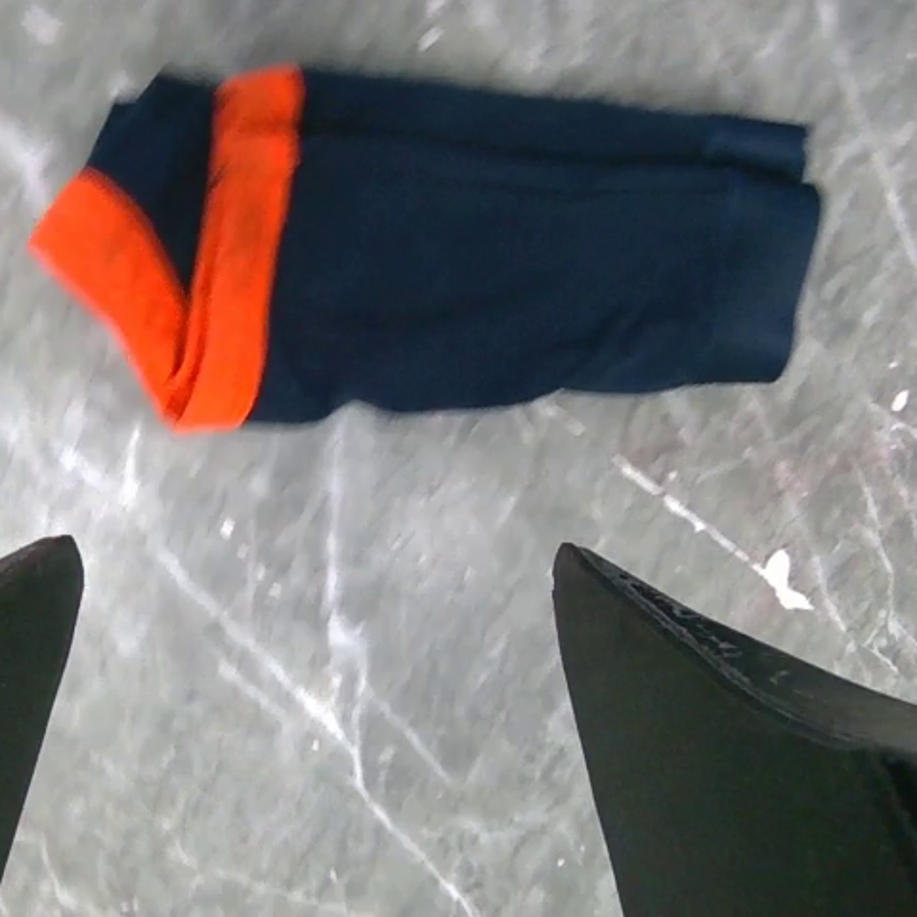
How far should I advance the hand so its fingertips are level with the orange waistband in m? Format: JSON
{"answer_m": 0.11}
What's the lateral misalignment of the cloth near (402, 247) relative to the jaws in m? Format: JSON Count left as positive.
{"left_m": -0.02}
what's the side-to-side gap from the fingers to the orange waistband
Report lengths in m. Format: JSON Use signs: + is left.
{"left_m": 0.04}
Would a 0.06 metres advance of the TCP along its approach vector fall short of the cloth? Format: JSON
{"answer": true}
